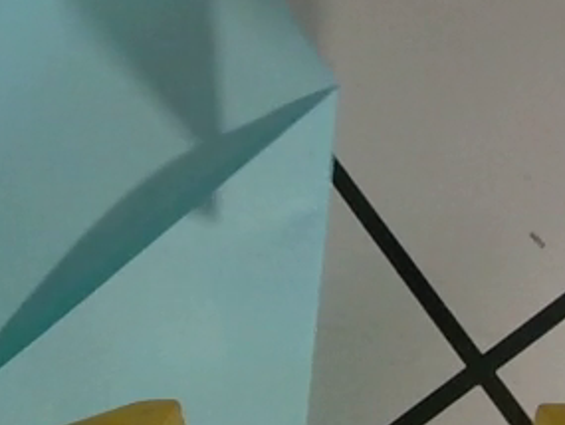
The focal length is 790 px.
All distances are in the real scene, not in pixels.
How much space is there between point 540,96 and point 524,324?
4.8 cm

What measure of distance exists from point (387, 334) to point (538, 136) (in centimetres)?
5.2

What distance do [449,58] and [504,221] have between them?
0.04 metres

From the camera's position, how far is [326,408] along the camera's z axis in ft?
0.53

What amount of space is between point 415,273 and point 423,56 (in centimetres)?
4.7

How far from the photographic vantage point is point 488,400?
0.504 ft

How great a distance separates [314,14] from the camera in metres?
0.17

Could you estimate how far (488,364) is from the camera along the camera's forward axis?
15.5cm

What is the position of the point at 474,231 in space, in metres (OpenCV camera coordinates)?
(0.040, 0.004, 0.160)

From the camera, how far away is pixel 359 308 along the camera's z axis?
6.37 inches

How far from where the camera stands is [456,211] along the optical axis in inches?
6.34

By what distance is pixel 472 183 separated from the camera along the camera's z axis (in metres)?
0.16

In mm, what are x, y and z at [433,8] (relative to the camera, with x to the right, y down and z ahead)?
(33, -45, 169)

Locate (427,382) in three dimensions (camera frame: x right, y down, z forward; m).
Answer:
(0.029, 0.034, 0.157)

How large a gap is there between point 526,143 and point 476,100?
0.01m

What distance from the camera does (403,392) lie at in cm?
15.7

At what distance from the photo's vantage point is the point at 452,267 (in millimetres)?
159
